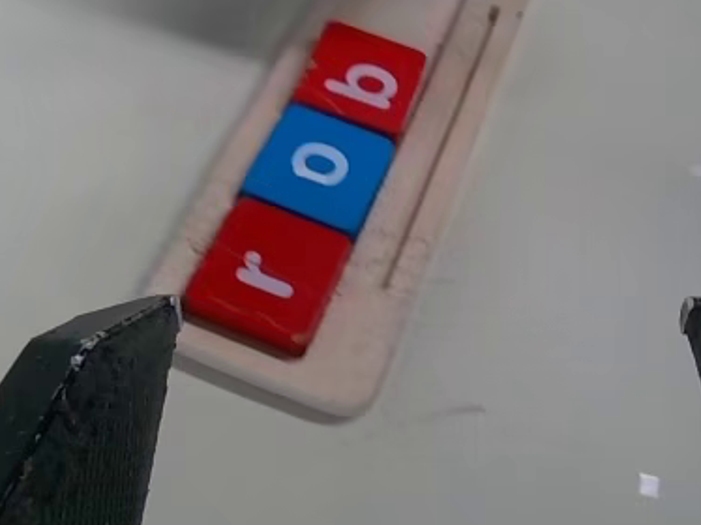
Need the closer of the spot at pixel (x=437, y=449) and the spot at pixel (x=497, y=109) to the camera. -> the spot at pixel (x=437, y=449)
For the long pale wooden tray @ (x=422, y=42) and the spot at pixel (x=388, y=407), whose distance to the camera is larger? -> the long pale wooden tray @ (x=422, y=42)
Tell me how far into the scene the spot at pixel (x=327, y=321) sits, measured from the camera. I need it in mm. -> 179 mm
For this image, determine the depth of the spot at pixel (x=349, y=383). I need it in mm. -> 172 mm
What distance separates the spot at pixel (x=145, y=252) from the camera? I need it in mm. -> 178 mm
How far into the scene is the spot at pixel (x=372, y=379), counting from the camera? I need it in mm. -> 173 mm
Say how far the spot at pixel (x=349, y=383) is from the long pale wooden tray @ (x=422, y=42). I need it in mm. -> 109 mm
